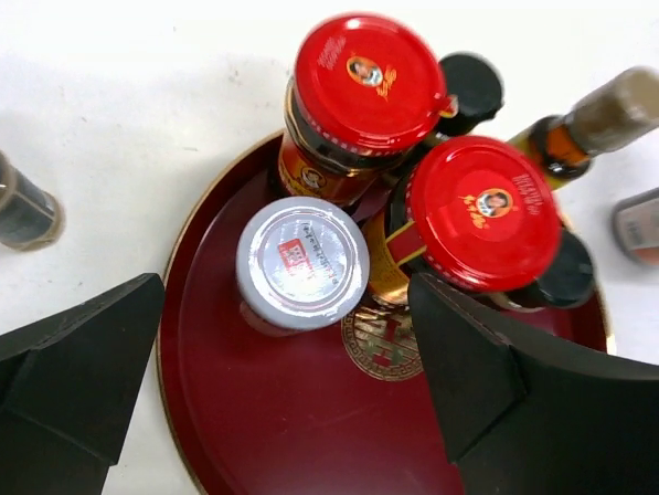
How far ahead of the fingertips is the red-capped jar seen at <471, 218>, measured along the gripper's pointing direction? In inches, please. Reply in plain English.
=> The forward offset of the red-capped jar seen at <471, 218> from the gripper's fingertips along the gripper's axis is 1.3 in.
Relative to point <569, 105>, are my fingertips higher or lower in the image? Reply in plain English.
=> In the image, the fingertips appear lower than point <569, 105>.
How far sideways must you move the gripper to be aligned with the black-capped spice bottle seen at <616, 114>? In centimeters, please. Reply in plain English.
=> The off-center distance of the black-capped spice bottle seen at <616, 114> from the gripper centerline is 14.1 cm to the right.
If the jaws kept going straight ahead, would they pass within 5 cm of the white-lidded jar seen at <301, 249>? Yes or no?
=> Yes
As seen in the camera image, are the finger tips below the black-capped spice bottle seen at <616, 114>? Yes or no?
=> Yes.
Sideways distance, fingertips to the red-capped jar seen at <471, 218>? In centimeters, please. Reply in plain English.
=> The left/right gap between the gripper fingers and the red-capped jar seen at <471, 218> measures 7.4 cm to the right.
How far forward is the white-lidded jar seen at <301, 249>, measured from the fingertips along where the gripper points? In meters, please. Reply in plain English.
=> The fingertips would come level with the white-lidded jar seen at <301, 249> after a forward move of 0.038 m.
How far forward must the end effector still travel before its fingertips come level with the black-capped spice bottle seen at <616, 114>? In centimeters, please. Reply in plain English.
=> The gripper's remaining advance to be level with the black-capped spice bottle seen at <616, 114> is 7.4 cm.
